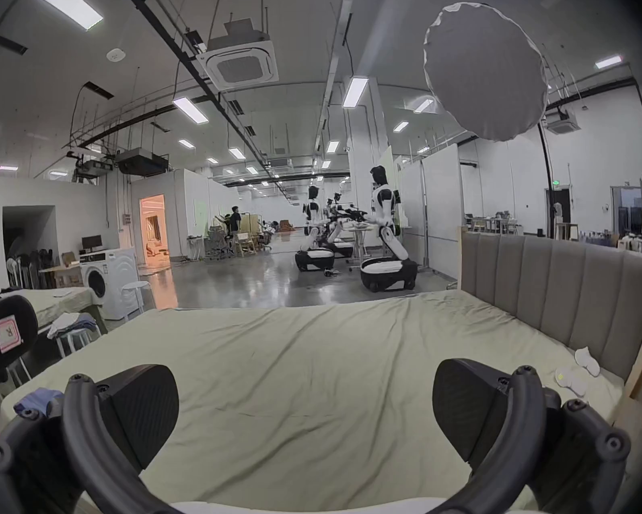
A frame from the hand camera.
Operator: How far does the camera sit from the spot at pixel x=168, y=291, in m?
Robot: From the lens, the spot at pixel x=168, y=291 is about 3.498 meters away.
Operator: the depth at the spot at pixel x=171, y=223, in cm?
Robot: The camera is separated from the spot at pixel x=171, y=223 by 656.8 centimeters.
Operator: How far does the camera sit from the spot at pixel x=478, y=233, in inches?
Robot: From where the picture was taken, the spot at pixel x=478, y=233 is about 41.1 inches away.
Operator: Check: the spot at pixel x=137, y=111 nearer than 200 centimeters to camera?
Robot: no
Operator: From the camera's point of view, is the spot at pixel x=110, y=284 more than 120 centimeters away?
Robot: yes
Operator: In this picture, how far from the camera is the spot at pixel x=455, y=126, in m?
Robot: The spot at pixel x=455, y=126 is at a depth of 7.794 meters.
